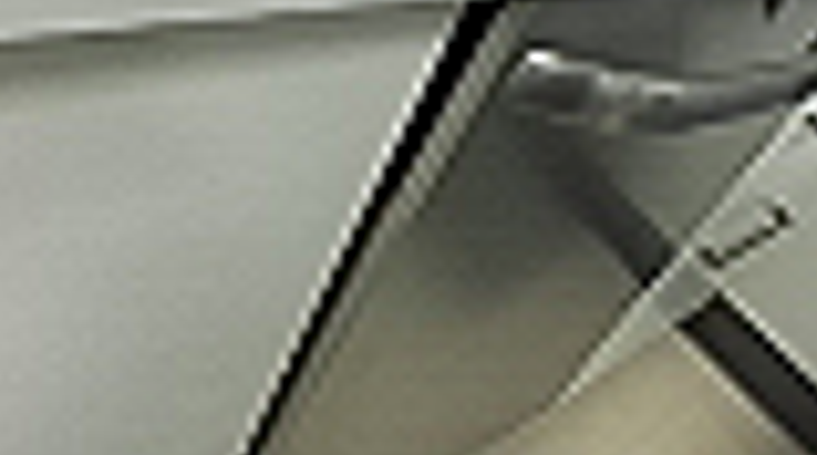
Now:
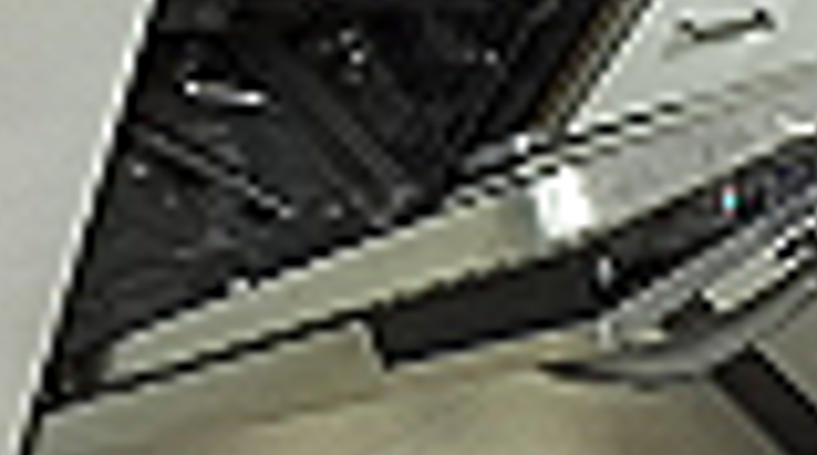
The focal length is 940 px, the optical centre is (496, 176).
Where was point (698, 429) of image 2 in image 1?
out of view
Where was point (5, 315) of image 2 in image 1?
out of view
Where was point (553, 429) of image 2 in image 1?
out of view
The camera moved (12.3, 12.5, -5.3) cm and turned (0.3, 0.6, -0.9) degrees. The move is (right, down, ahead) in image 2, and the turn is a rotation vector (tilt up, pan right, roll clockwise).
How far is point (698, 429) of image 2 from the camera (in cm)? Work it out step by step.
In image 1: out of view, so can't triangulate
Depth by eye ≈ 155.9 cm
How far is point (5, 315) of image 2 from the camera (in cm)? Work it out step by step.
In image 1: out of view, so can't triangulate
Depth by eye ≈ 67.0 cm
